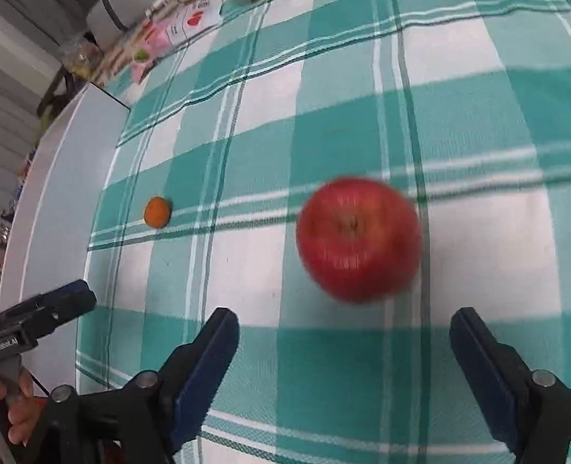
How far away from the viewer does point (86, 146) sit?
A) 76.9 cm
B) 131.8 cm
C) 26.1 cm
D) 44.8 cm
D
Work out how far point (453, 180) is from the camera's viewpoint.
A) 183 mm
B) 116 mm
A
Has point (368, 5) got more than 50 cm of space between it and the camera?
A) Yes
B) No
B
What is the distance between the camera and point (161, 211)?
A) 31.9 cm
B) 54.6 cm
A
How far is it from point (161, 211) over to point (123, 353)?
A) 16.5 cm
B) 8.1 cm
A
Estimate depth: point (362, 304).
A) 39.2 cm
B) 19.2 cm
B
